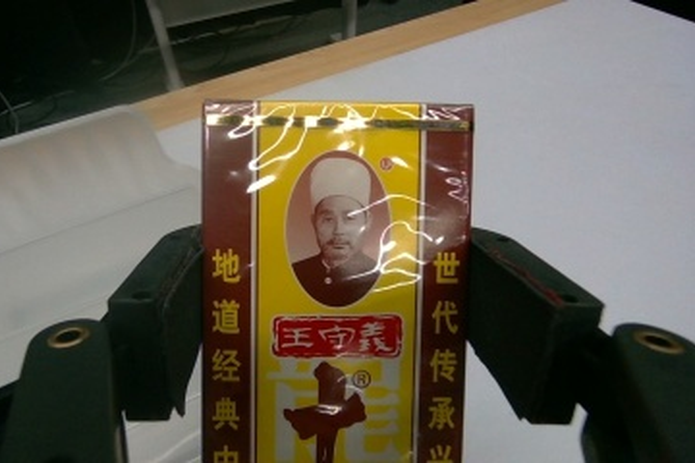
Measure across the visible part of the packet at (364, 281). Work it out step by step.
Real size ≈ 5.3 cm
Edge pixels: (205, 281), (464, 281)
Size in pixels = 464 - 205 = 259 px
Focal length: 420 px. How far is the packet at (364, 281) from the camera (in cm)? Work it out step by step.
Depth = focal length · real size / size in pixels = 420 · 5.3 / 259 = 8.6 cm
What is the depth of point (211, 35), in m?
1.746
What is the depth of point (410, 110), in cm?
8.6
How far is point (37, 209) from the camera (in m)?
0.222
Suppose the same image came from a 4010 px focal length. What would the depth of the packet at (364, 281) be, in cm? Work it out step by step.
Depth = focal length · real size / size in pixels = 4010 · 5.3 / 259 = 82.1 cm
